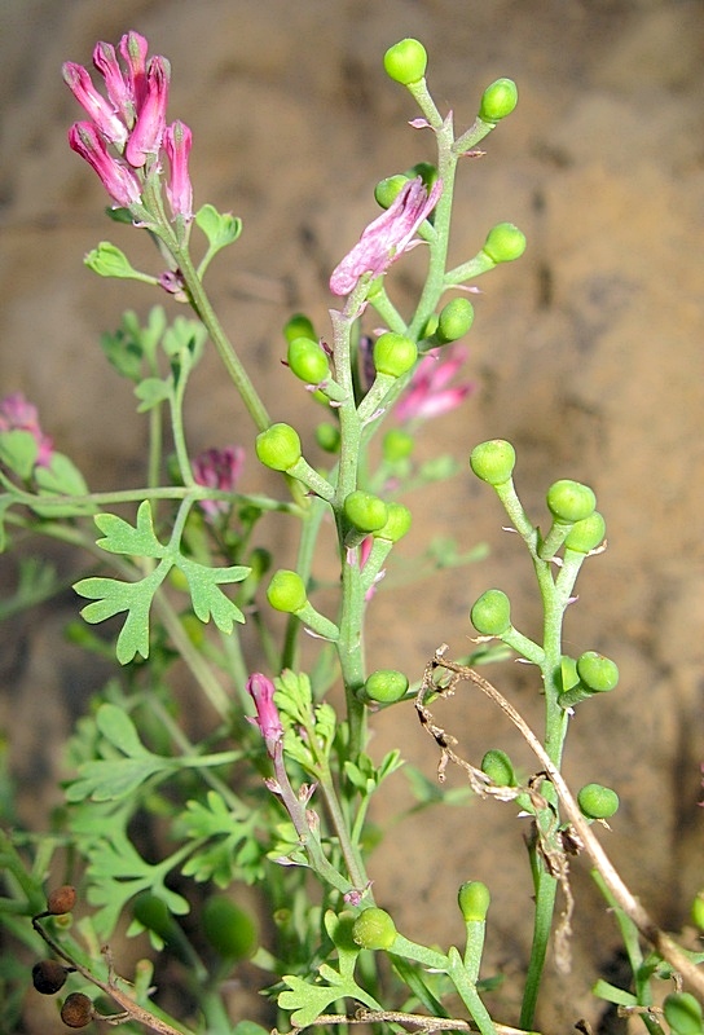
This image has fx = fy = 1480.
Question: I want to know how far the pink flower cluster at (130,124) is from the camera. Report lengths in cm. Round it.
Answer: approx. 12 cm

